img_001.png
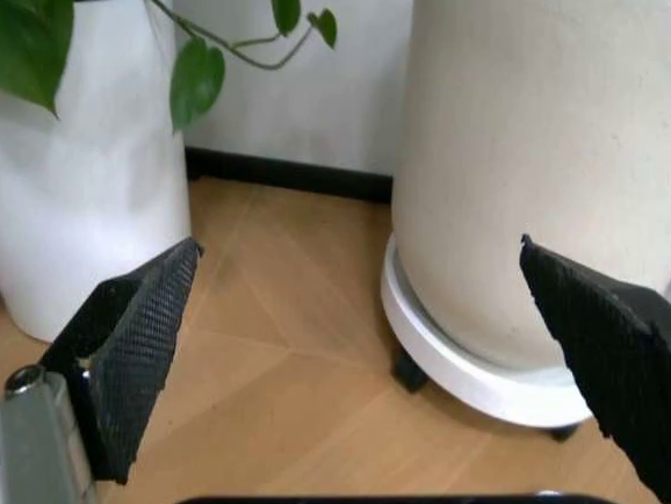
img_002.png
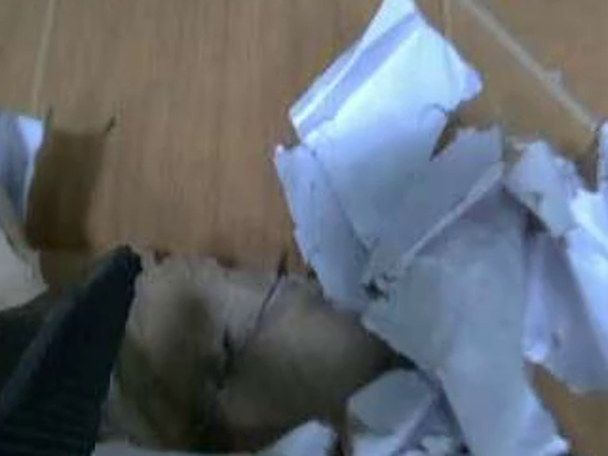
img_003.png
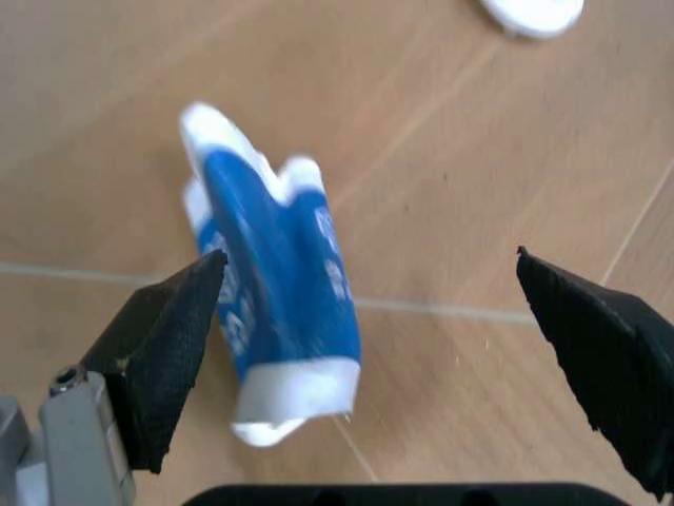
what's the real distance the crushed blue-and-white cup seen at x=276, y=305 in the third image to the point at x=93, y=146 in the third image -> about 17.7 centimetres
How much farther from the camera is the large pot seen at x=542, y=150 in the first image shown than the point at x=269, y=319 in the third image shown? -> 23.8 centimetres
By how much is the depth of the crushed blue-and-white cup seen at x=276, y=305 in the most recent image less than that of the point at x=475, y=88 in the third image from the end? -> 26.4 centimetres
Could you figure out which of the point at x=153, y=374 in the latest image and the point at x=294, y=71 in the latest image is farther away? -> the point at x=294, y=71 in the latest image
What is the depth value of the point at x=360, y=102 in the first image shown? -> about 93.4 centimetres
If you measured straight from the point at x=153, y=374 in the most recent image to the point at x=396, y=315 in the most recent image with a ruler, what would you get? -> about 15.9 centimetres
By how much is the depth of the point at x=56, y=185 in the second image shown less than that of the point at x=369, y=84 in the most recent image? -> 5.3 centimetres
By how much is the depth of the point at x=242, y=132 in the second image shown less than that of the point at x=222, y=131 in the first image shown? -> 79.9 centimetres
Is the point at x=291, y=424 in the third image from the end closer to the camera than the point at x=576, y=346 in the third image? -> no
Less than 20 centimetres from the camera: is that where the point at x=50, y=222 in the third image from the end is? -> no
